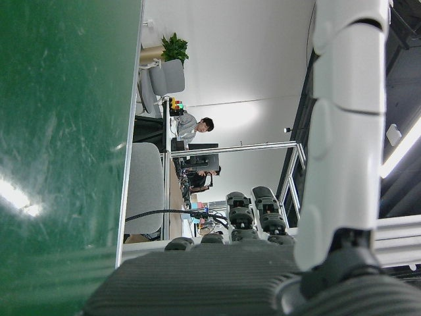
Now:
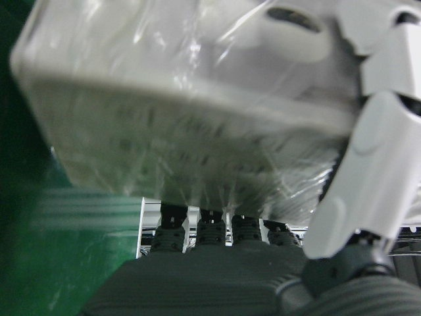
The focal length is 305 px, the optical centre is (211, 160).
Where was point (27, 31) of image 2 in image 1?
out of view
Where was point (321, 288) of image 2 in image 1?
on the gripper
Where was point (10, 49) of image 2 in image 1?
out of view
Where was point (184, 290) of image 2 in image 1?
on the gripper
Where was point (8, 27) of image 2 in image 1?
out of view
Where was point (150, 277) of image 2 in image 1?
on the gripper
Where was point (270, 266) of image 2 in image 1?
on the gripper
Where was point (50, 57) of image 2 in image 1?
out of view
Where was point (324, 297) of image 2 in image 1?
on the gripper
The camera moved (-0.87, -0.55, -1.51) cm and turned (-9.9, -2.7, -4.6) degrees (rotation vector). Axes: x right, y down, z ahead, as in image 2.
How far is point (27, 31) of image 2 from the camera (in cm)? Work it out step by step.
Same point in image 1: out of view, so can't triangulate
Depth by eye: about 7.7 cm
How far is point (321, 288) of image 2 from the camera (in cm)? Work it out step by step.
Same point in image 1: it moves with the camera, so can't triangulate
Depth by eye: about 7.4 cm
